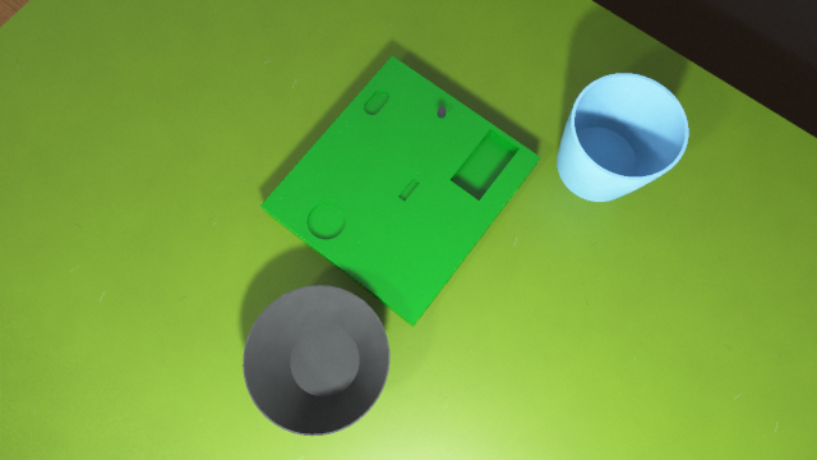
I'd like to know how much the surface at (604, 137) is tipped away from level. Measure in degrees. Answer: 0°.
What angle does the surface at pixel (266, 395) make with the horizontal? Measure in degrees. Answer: 60°.
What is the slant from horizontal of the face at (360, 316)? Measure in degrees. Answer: 60°.
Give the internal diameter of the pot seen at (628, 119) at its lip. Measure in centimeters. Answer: 9.6 cm.
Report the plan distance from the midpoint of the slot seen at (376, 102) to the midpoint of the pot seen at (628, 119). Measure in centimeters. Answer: 23.2 cm.
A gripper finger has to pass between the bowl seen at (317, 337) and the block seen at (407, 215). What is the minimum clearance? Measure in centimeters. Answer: 2.5 cm.
